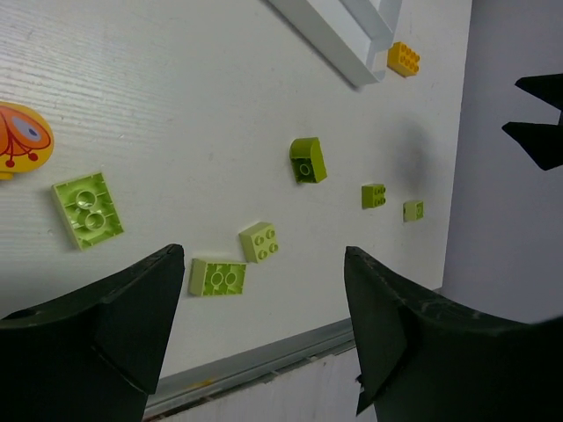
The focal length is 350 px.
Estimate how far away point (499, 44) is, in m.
0.767
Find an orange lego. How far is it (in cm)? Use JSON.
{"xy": [26, 134], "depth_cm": 19.5}
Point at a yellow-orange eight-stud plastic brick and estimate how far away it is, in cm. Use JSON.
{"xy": [403, 59], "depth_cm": 51.9}
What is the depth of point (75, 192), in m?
0.227
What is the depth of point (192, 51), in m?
0.295
